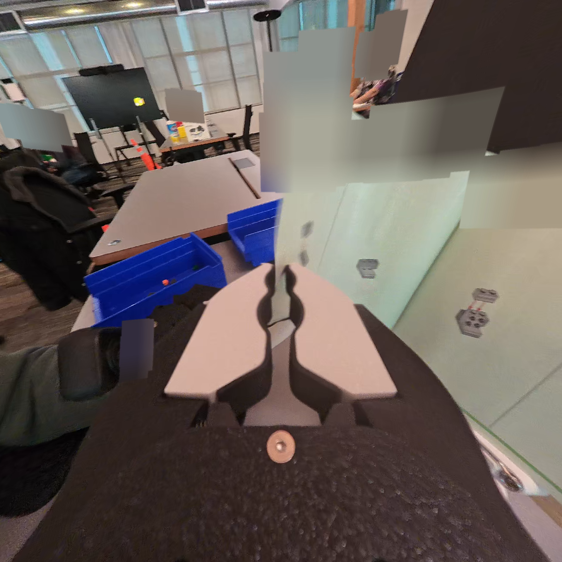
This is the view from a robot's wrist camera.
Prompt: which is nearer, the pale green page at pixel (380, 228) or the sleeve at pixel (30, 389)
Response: the pale green page

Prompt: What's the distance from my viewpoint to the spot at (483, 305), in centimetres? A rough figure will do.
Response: ~17 centimetres

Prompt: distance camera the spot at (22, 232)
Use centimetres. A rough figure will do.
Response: ~100 centimetres

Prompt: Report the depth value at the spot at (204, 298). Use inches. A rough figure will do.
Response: ~9 inches

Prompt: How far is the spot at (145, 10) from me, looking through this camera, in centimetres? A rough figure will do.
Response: ~472 centimetres

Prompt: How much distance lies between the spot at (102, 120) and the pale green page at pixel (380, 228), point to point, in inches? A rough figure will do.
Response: ~256 inches

